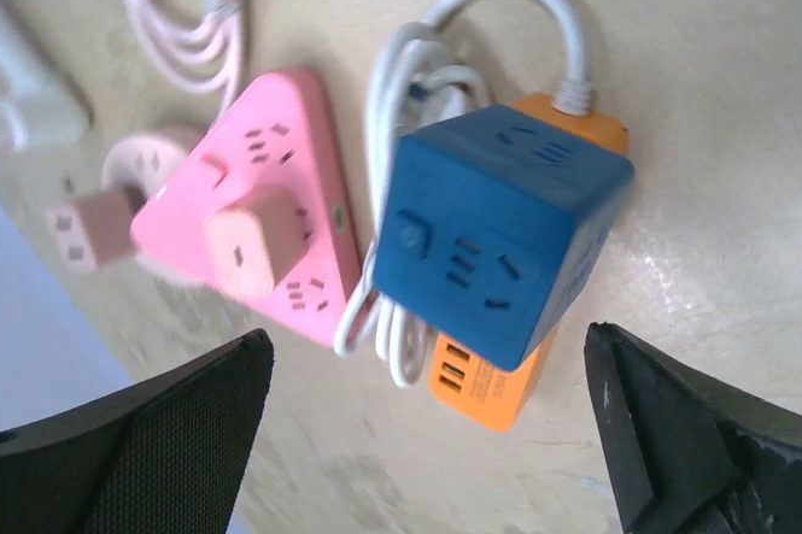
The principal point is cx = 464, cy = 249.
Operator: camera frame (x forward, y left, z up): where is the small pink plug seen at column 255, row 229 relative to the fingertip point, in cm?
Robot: [7.4, 8.2, 3.3]
